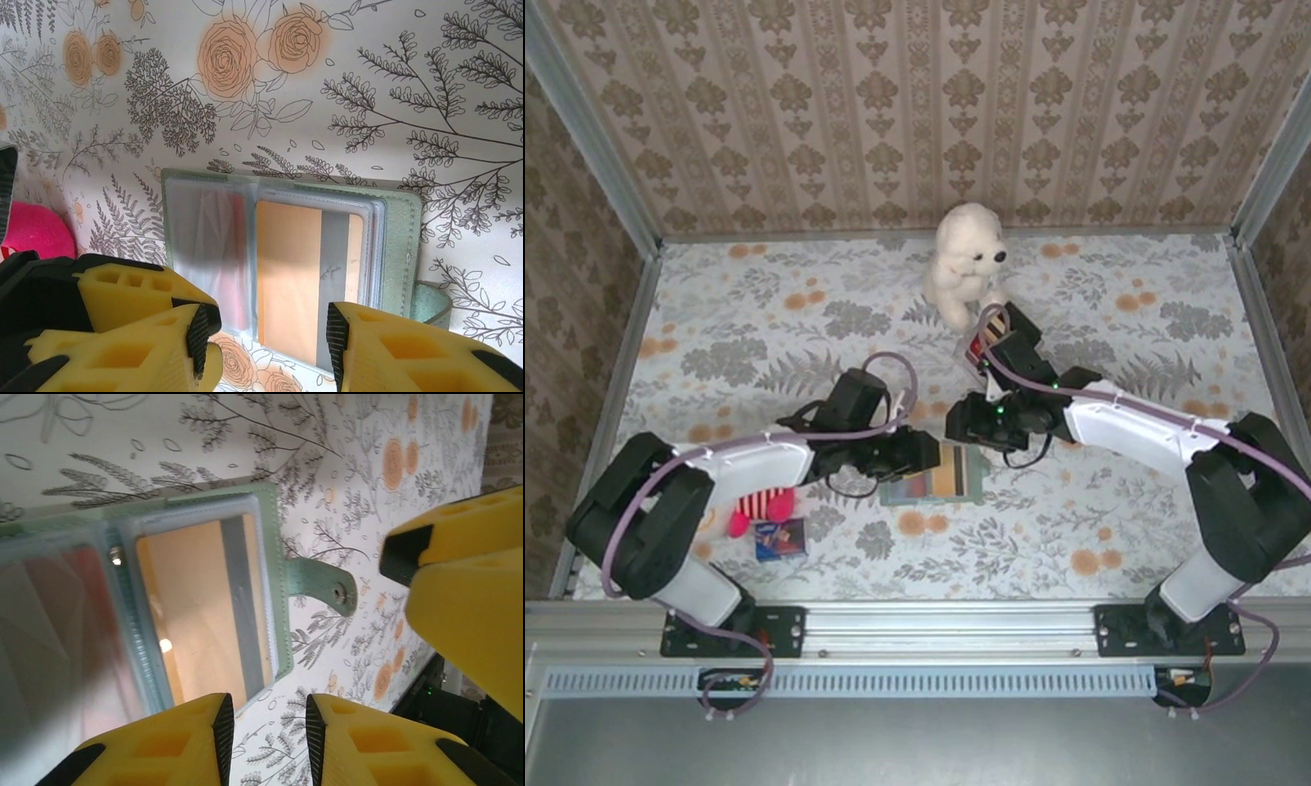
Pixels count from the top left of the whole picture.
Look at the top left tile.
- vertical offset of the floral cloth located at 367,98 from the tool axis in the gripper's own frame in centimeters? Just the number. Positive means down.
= -5.2
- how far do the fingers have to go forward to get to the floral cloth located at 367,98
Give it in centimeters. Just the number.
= 6.9
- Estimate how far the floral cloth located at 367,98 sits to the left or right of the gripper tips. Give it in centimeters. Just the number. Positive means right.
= 4.3
